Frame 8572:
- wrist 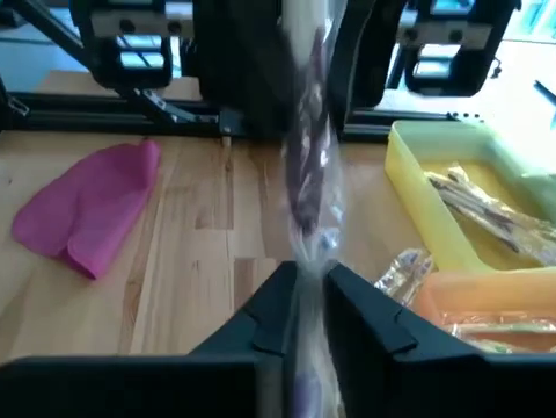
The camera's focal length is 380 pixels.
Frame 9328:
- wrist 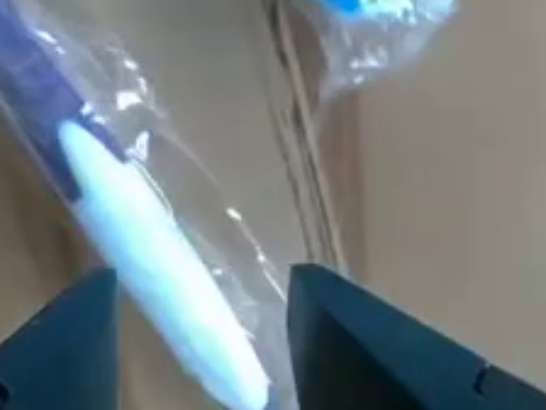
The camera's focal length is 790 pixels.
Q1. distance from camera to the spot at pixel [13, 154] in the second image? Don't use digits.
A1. five inches

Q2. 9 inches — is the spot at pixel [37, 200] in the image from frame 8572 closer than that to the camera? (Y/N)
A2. N

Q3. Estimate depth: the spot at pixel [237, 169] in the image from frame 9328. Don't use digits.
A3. five inches

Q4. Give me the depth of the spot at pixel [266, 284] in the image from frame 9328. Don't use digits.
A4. six inches

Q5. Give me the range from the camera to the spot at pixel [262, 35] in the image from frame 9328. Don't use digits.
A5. five inches

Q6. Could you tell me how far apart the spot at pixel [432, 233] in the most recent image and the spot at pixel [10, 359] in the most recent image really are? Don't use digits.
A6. three inches

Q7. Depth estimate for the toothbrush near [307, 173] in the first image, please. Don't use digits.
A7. four inches

